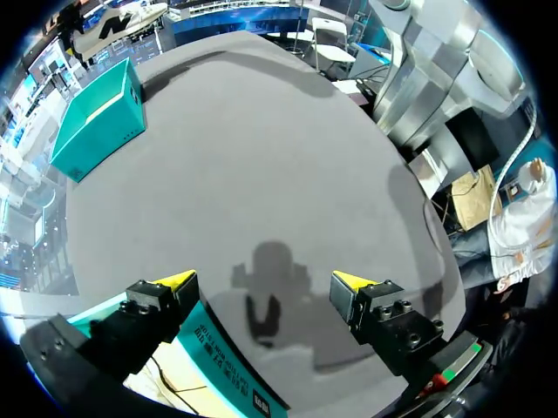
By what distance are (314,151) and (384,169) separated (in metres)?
0.193

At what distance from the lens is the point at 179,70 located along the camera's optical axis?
48.7 cm

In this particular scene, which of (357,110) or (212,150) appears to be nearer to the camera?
(212,150)

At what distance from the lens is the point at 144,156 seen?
14.21 inches

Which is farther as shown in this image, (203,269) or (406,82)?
(406,82)

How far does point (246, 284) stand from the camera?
0.987 feet

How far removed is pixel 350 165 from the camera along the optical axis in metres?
0.396

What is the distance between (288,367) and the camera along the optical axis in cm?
25.3

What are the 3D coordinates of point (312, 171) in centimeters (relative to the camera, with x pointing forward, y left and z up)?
(38.0, -8.2, 7.8)

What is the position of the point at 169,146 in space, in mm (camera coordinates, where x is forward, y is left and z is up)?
(374, 249, 148)

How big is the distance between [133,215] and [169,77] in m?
0.532

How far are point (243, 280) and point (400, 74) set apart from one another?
0.874 m

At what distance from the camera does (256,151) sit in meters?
0.385

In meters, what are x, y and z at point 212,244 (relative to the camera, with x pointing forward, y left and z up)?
(0.317, 0.111, -0.065)

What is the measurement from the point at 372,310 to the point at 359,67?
1.414 metres

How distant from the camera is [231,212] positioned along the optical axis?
1.111ft

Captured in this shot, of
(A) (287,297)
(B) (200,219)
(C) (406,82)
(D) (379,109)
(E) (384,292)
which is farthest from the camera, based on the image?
(D) (379,109)

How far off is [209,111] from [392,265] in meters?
0.577

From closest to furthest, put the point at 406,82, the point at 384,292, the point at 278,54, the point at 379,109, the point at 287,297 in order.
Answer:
the point at 384,292, the point at 287,297, the point at 406,82, the point at 278,54, the point at 379,109

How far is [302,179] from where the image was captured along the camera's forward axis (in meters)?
0.373

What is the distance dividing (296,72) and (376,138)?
0.348m

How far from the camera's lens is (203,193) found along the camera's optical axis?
345 millimetres

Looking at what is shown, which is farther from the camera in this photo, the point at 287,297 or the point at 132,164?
the point at 132,164
